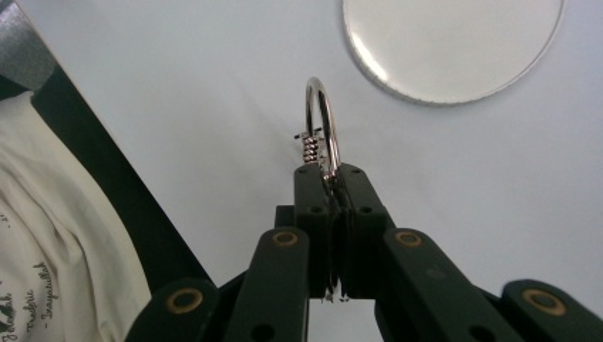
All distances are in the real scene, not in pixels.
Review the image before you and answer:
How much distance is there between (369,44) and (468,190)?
148mm

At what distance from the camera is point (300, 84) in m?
0.276

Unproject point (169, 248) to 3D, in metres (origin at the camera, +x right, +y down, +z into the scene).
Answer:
(-0.157, 0.093, 0.369)

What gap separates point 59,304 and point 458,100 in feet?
1.516

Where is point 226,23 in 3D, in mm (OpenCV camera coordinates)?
(-68, -134, 282)

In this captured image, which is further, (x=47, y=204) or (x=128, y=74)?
(x=47, y=204)

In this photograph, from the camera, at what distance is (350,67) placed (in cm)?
26.9

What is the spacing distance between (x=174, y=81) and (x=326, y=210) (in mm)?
262

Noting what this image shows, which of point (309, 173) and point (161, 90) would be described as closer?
point (309, 173)

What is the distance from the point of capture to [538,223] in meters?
0.256

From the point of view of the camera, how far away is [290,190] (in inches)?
11.08

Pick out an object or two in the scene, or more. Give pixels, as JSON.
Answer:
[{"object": "metal key ring", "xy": [323, 134]}]

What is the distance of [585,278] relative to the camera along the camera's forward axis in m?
0.253

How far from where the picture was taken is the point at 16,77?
111.8 centimetres

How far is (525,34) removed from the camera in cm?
23.9

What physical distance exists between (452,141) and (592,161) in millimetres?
109

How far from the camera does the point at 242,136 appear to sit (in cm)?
28.5
